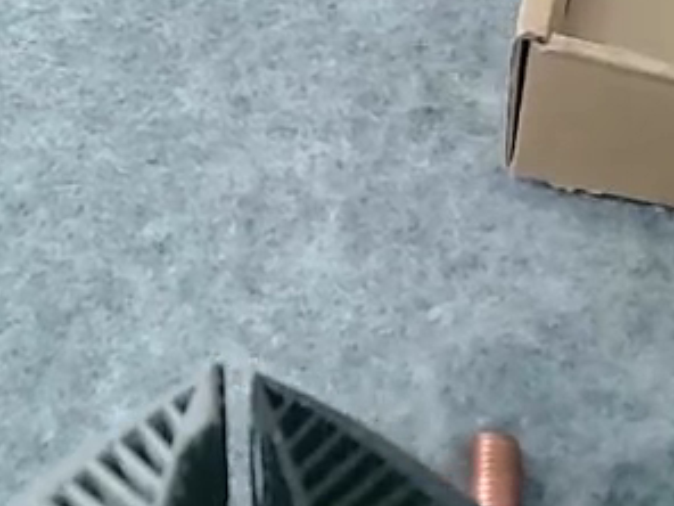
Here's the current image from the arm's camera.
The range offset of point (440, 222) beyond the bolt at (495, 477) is 3.7 cm.
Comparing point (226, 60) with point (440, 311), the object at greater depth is point (226, 60).
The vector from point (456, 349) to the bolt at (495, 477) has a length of 2.9 cm.
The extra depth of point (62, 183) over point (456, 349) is 3.5 cm.
